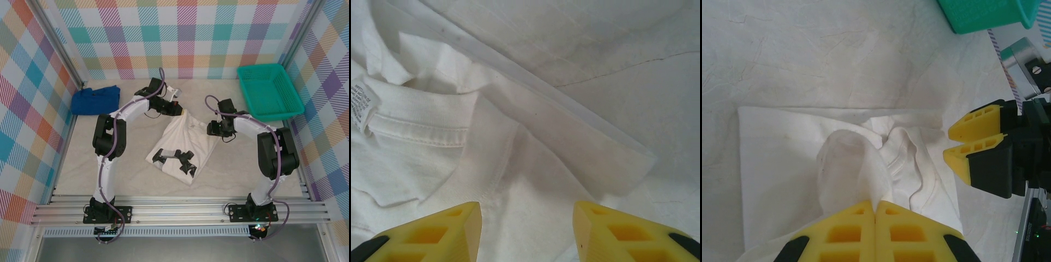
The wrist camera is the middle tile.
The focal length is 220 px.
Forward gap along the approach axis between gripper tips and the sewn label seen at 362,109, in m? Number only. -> 0.045
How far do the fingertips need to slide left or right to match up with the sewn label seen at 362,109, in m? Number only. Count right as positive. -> -0.092
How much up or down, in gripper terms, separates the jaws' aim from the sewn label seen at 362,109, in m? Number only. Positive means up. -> 0.031
